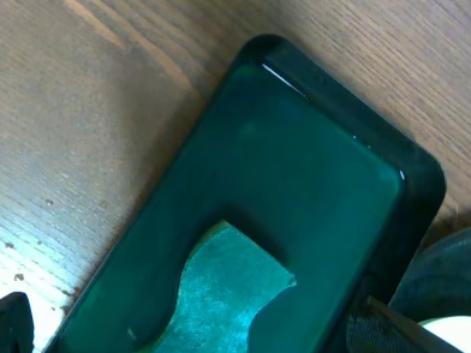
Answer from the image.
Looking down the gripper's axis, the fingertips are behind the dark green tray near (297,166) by 20.3 cm.
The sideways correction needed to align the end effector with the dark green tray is 8.2 cm right.
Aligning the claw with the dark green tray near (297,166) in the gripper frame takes 8.2 cm right and 5.2 cm down.
